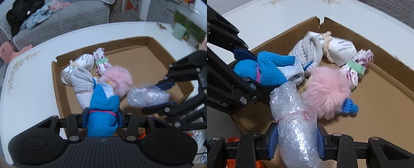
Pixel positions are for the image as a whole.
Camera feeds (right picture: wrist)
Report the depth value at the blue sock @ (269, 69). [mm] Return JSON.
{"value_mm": 181}
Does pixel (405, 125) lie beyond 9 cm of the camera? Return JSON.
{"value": true}
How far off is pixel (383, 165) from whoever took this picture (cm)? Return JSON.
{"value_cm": 6.3}
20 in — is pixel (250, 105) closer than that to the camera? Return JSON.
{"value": true}
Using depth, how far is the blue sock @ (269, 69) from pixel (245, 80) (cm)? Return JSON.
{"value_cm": 3.1}
